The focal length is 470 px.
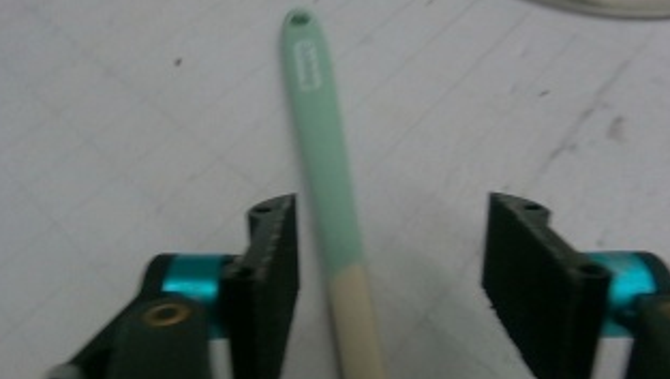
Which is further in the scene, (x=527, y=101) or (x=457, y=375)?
(x=527, y=101)

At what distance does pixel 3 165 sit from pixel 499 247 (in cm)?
15.1

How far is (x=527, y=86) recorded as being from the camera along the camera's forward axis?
156 millimetres

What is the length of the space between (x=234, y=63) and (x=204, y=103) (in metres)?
0.021

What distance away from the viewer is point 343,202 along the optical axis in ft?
0.436

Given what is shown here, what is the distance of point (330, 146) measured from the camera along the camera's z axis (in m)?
0.145

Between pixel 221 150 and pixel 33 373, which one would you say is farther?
pixel 221 150

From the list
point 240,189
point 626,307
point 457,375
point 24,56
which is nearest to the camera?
point 626,307

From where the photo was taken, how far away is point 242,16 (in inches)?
7.23

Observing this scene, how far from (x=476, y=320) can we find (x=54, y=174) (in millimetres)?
132

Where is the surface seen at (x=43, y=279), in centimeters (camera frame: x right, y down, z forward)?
(-7.9, 2.5, 12.7)

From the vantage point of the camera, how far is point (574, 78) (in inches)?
6.16

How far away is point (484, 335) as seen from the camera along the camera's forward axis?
111mm

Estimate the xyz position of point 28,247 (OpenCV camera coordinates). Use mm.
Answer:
(-87, 17, 133)

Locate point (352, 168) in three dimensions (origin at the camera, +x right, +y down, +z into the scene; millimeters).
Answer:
(5, -6, 141)

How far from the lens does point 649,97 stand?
0.150 meters

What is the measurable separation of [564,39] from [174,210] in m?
0.145

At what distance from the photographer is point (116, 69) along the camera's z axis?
0.561 ft

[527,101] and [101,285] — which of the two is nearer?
[101,285]

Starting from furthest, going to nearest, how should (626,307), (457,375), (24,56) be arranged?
(24,56), (457,375), (626,307)

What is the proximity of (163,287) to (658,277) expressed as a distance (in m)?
0.078

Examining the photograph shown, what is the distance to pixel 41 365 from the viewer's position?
11.4cm

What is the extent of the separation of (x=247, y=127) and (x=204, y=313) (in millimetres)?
95
